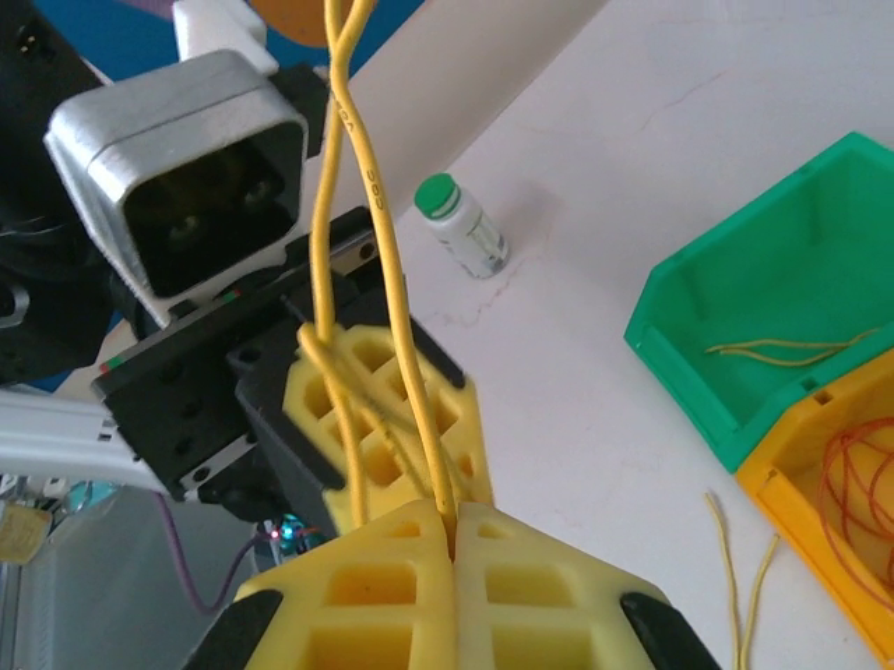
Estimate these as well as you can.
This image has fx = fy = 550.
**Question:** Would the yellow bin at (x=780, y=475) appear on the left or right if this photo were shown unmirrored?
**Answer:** Right.

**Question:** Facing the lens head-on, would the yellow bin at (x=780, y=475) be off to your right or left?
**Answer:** Left.

